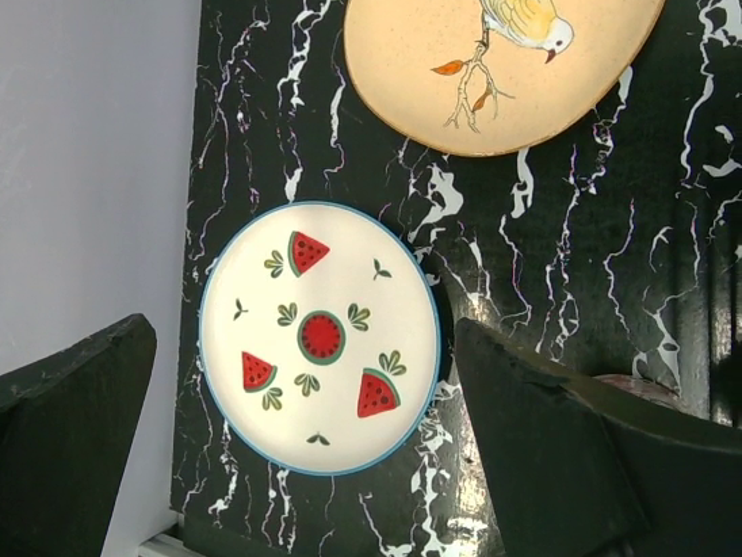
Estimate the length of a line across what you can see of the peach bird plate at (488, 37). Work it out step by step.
Real span ≈ 19.1 cm
Edges: (344, 42), (643, 42)
Apparent span = 643 - 344 = 299 px
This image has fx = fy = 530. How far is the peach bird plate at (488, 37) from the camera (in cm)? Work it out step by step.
Depth = focal length · real span / apparent span = 530 · 19.1 / 299 = 33.9 cm
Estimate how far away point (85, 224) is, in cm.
42.3
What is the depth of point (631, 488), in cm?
6.9
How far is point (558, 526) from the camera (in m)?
0.089
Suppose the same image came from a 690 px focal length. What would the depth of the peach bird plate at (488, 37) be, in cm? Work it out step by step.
Depth = focal length · real span / apparent span = 690 · 19.1 / 299 = 44.1 cm
